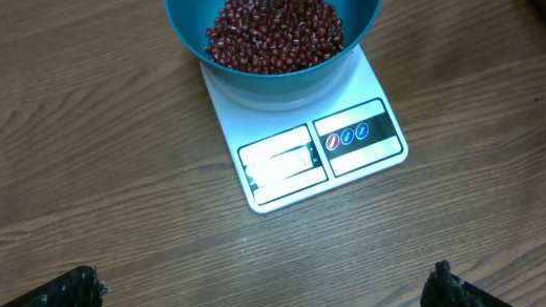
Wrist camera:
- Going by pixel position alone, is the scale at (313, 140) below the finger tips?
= no
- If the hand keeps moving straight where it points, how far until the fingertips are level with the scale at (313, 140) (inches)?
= 8.5
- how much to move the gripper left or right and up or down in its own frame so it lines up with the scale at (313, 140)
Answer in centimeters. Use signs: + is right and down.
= (+4.2, +4.3)
